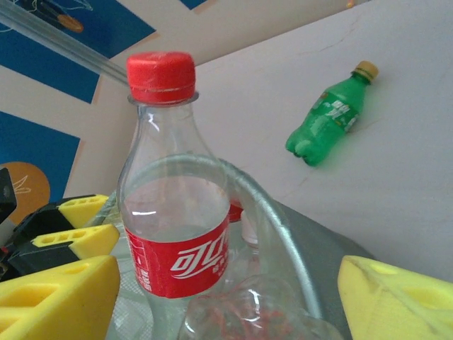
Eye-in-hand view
how long is the thing, the green bottle
Answer in cm. Number only.
Answer:
15.8
Test: the green bottle width greater than 10 centimeters? Reply YES or NO.
Answer:
NO.
What's the camera's distance to the yellow cap? Answer in cm. Number only.
Answer:
37.8
